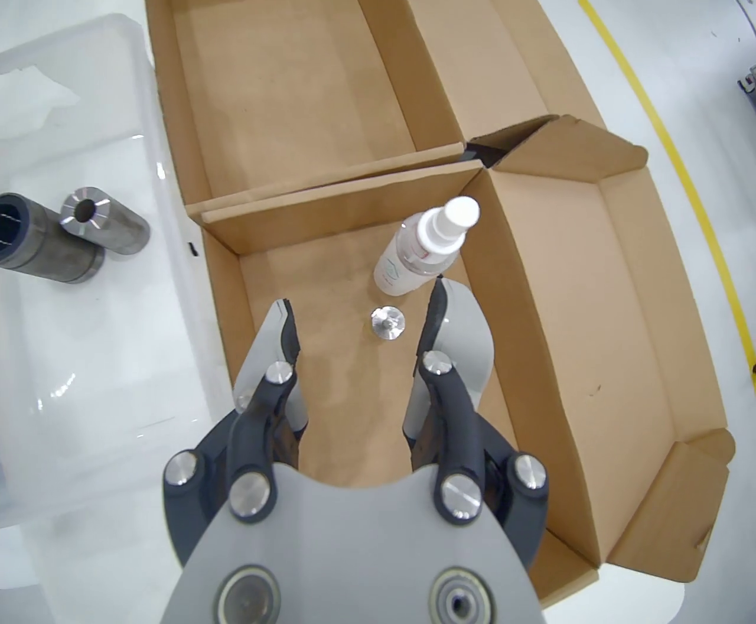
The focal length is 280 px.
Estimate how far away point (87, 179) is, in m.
0.246
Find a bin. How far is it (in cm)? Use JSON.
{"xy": [72, 89], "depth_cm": 19.6}
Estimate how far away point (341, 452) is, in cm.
23.9
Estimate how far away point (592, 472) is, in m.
0.199
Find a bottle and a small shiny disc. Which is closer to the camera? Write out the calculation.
Bottle: at (422, 250), depth ≈ 15.5 cm
Small shiny disc: at (387, 324), depth ≈ 24.4 cm
Compare the depths: 15.5 < 24.4
Closer to the camera: bottle
